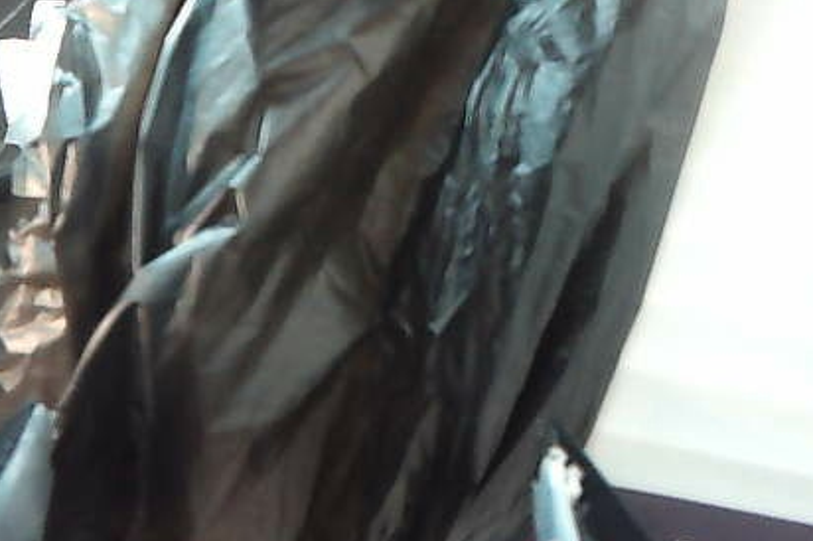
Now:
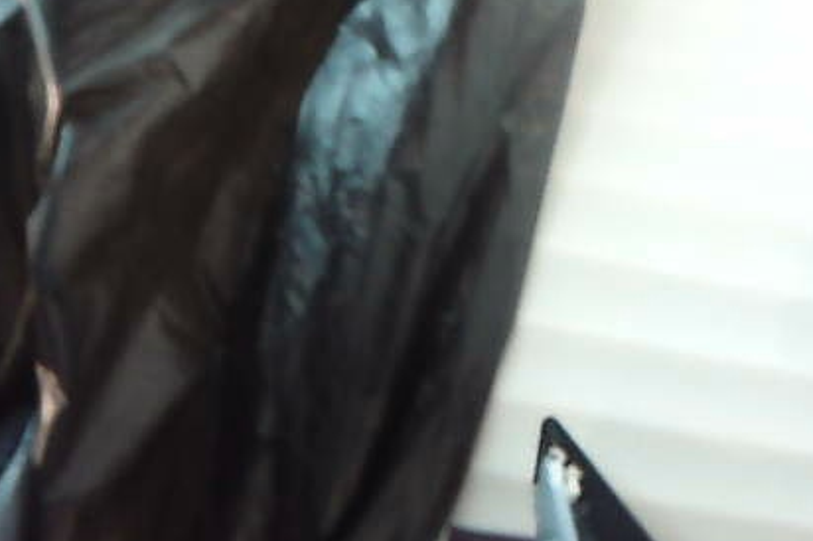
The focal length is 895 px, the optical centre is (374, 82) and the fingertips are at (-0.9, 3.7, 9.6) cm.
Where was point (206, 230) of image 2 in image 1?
[369, 203]
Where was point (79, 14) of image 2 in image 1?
[272, 6]
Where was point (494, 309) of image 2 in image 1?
[627, 285]
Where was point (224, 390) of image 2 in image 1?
[382, 346]
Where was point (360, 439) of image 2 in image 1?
[506, 397]
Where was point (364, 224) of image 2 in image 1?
[528, 207]
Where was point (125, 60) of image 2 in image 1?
[312, 48]
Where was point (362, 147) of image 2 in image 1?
[529, 138]
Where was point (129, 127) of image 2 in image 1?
[320, 107]
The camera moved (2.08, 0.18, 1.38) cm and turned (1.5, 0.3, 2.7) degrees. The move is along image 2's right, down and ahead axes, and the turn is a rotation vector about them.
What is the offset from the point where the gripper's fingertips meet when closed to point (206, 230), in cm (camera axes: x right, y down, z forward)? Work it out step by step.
Match in image 1: (369, 203)
Lens distortion: small
Corrected for the turn = (369, 203) rotated by (-1.5, -0.3, -2.7) degrees = (371, 227)
Parallax in x = 371 - 206 = 165 px
Pixels from centre = 371 - 374 = -3 px
Depth = (focal length × move right - pixels from centre × move ahead) / parallax = (895 × 2.08 - (-3) × 1.38) / 165 = (1861.6 - (-4.14)) / 165 = 1865.74 / 165 = 11.3 cm
Right of the camera = (x - centre x) × depth / focal length = (206 - 374) × 11.3 / 895 = -2.1 cm
Down from the camera = (y - centre y) × depth / focal length = (230 - 82) × 11.3 / 895 = 1.9 cm
From the fingertips = (right, down, depth) - fingertips = (-2.1, 1.9, 11.3) - (-0.9, 3.7, 9.6) = (-1.2, -1.8, 1.7) cm
Between the fingers? no
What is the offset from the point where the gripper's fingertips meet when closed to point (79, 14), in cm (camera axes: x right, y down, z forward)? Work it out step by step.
Match in image 1: (272, 6)
Lens distortion: small
Corrected for the turn = (272, 6) rotated by (-1.5, -0.3, -2.7) degrees = (265, 34)
Parallax in x = 265 - 79 = 186 px
Pixels from centre = 265 - 374 = -109 px
Depth = (focal length × move right - pixels from centre × move ahead) / parallax = (895 × 2.08 - (-109) × 1.38) / 186 = (1861.6 - (-150.42)) / 186 = 2012.02 / 186 = 10.8 cm
Right of the camera = (x - centre x) × depth / focal length = (79 - 374) × 10.8 / 895 = -3.6 cm
Down from the camera = (y - centre y) × depth / focal length = (14 - 82) × 10.8 / 895 = -0.8 cm
From the fingertips = (right, down, depth) - fingertips = (-3.6, -0.8, 10.8) - (-0.9, 3.7, 9.6) = (-2.7, -4.5, 1.2) cm
Between the fingers? no
